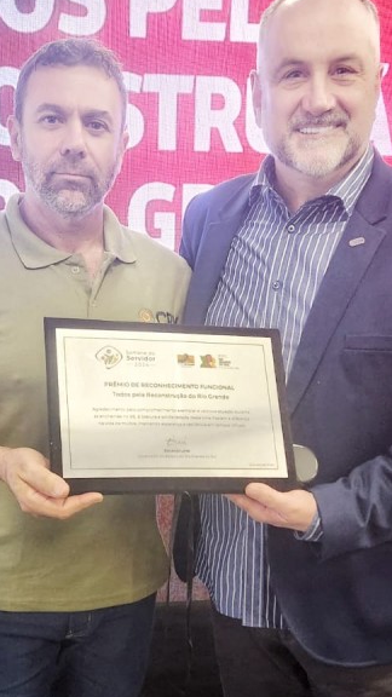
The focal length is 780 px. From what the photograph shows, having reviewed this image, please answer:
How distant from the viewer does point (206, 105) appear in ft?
8.00

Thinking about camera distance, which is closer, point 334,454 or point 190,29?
point 334,454

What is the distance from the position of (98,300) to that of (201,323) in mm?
238

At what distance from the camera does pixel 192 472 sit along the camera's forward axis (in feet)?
4.37

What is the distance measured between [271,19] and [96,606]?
121 centimetres

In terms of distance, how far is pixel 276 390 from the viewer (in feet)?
4.63

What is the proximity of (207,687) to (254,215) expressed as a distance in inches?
68.2

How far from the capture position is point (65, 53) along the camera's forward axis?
5.02 feet

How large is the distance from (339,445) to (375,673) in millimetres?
421

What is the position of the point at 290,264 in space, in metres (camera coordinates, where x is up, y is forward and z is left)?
(0.17, 1.56, -0.19)

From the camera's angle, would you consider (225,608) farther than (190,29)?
No

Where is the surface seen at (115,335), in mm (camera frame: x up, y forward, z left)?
(23, 1364, 143)

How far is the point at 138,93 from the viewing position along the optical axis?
240 cm

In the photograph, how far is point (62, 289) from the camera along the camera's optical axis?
1.51m

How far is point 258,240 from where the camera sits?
1638 mm

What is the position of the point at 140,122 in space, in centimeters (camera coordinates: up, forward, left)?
(70, 241, 17)

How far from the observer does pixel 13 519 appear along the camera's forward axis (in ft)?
4.83

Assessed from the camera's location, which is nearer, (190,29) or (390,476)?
(390,476)

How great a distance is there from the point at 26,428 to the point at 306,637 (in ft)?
2.14

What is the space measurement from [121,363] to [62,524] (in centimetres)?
37

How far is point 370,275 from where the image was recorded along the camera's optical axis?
1.44 meters
